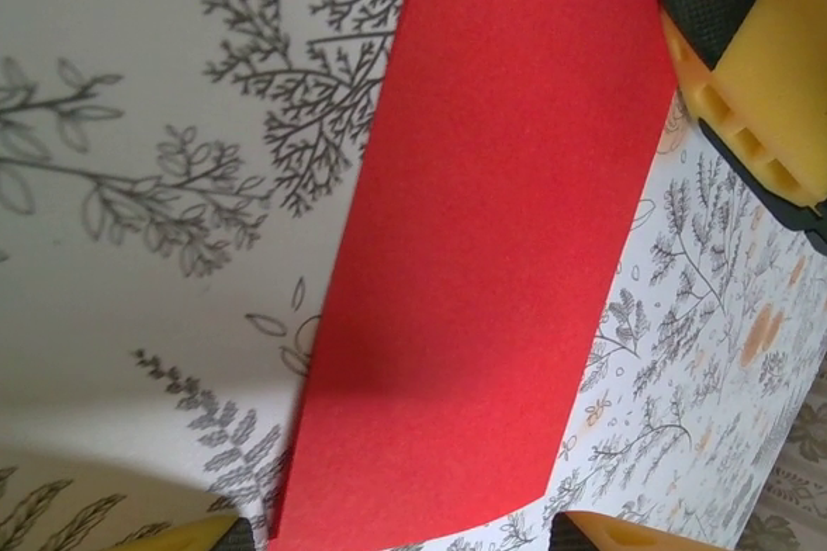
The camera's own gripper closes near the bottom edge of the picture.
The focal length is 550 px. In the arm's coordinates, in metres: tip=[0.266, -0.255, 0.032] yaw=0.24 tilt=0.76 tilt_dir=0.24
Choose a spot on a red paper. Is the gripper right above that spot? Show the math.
Red paper: pixel (521, 113)
Spot straight below the gripper: (334, 485)
Error right in the picture ~ 0.048 m
Error up in the picture ~ 0.063 m
Picture right, in the arm's axes = (cos(yaw), sin(yaw)) = (cos(0.24), sin(0.24)) = (0.971, 0.238)
Picture up, in the arm's axes = (-sin(yaw), cos(yaw)) = (-0.238, 0.971)
Move = error right * picture right + error up * picture up = 0.048 * (0.971, 0.238) + 0.063 * (-0.238, 0.971) = (0.032, 0.073) m
Target = tip + move = (0.266, -0.255) + (0.032, 0.073) = (0.298, -0.182) m
Distance to move = sqrt(0.032**2 + 0.073**2) = 0.080 m
Lined up (within 0.02 m)? 0.080 >= 0.02, so no
